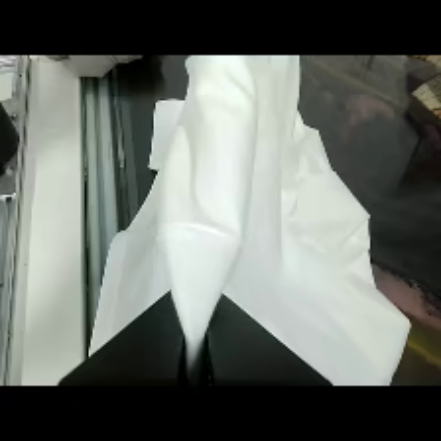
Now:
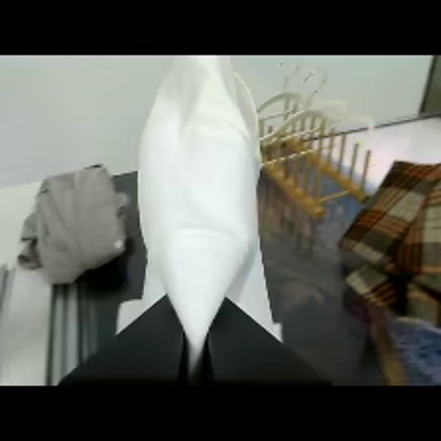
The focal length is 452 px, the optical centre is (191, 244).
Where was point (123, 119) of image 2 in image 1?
out of view
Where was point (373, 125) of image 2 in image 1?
out of view
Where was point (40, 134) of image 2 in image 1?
out of view
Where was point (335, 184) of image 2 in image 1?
out of view
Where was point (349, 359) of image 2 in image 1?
[399, 179]
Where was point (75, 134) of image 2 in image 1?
out of view
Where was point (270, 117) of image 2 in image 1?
out of view
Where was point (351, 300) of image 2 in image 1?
[414, 114]
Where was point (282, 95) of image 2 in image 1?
out of view
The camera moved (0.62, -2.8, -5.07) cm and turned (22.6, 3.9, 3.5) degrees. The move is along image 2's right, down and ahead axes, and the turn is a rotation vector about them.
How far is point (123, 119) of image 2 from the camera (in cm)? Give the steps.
In image 1: out of view, so can't triangulate
Depth by eye ≈ 110.4 cm
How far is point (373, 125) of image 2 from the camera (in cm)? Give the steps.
In image 1: out of view, so can't triangulate
Depth by eye ≈ 130.6 cm
